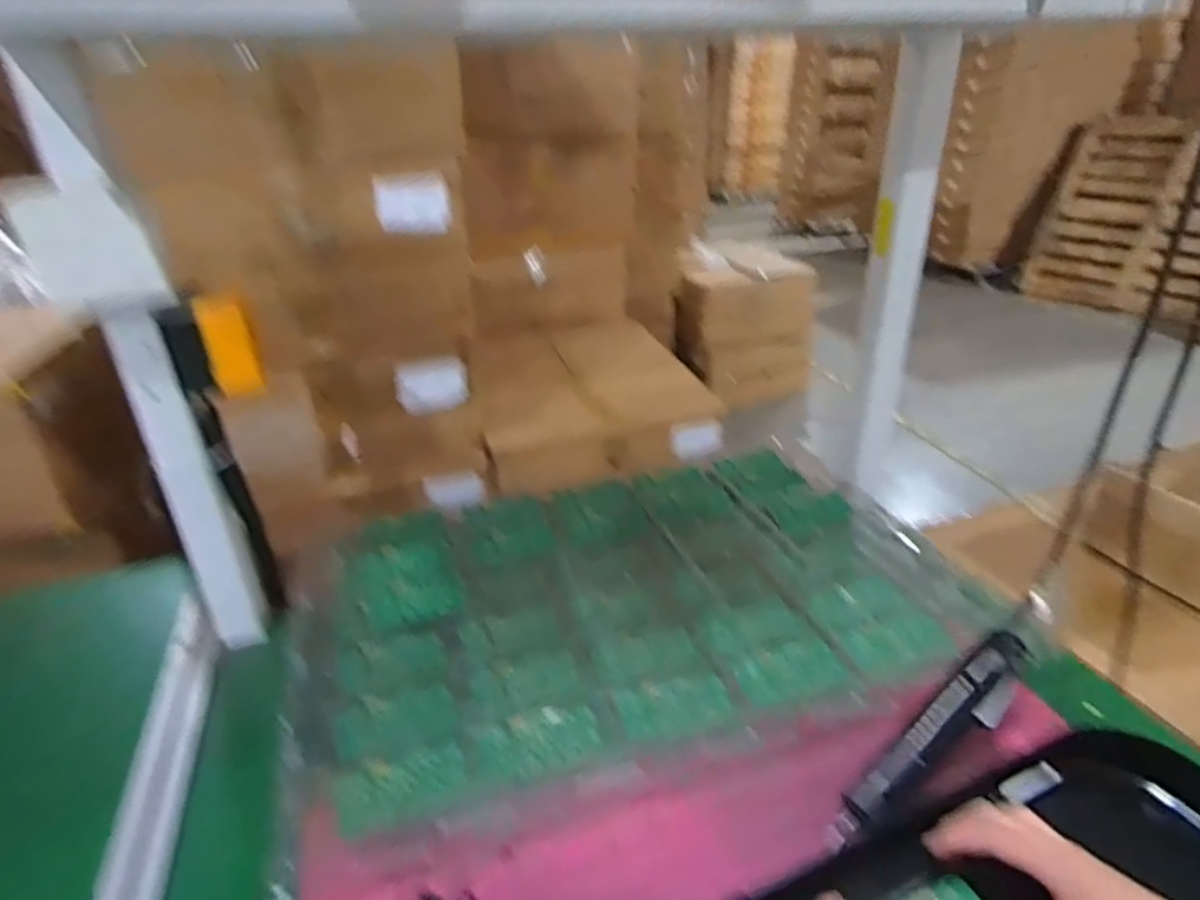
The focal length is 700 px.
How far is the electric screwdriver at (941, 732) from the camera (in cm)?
54.4
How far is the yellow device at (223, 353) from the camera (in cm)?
59.0
